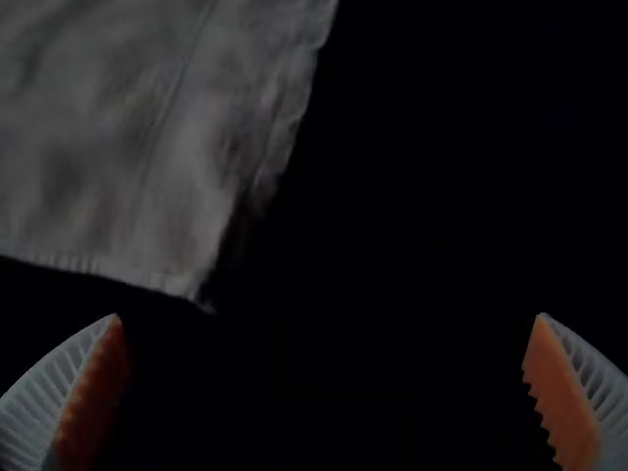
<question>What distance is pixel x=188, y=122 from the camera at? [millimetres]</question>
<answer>286 mm.</answer>
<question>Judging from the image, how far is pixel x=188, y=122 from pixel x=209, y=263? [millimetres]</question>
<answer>85 mm.</answer>
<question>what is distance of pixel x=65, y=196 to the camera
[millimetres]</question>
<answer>286 mm.</answer>
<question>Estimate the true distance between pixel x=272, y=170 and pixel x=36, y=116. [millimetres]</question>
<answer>180 mm.</answer>
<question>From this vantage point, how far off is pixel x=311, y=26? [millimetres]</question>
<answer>295 mm.</answer>
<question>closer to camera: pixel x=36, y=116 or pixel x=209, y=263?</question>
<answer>Pixel x=209, y=263.</answer>
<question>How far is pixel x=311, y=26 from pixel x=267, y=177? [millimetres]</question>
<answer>100 mm.</answer>
